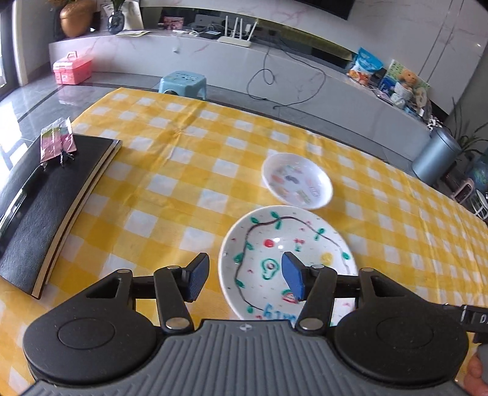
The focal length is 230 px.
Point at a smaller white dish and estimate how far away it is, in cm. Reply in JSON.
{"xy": [297, 181], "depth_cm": 29.7}
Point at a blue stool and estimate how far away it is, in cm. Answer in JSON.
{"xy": [183, 82], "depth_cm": 96.0}
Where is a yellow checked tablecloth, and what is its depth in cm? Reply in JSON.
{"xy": [152, 183], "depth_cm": 24.5}
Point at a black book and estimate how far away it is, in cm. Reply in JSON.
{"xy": [52, 207], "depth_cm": 16.9}
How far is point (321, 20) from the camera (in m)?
1.035
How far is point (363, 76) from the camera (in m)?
1.200
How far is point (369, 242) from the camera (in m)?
0.264
